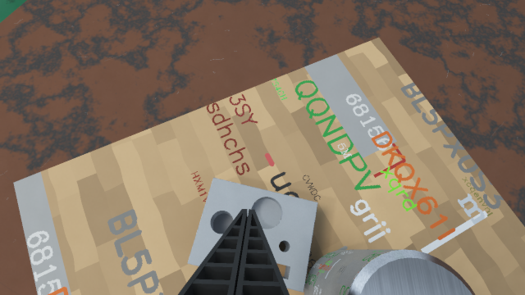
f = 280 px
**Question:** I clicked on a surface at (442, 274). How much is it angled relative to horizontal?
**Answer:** 0 deg

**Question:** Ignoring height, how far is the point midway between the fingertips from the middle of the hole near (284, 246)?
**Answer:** 3 cm

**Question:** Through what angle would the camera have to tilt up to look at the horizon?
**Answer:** 70 deg

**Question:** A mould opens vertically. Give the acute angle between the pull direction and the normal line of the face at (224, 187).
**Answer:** 0 deg

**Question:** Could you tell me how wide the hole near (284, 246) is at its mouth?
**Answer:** 1 cm

